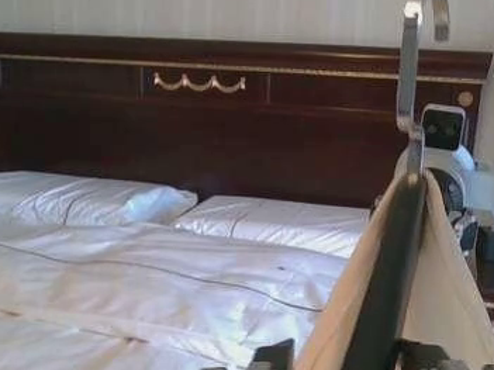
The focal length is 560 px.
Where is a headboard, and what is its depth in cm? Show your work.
Pixel: (289, 121)
Endpoints: (179, 186), (185, 40)
Size in pixels = sqrt((185 - 179)**2 + (186 - 40)**2) = 146 px
Real size ~ 52.0 cm
Depth = focal length * real size / size in pixels = 560 * 52.0 / 146 = 199.5 cm
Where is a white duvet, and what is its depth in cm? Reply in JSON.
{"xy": [31, 351], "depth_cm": 87.8}
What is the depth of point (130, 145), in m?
2.073
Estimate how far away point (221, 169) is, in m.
2.012
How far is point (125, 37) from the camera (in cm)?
198.5
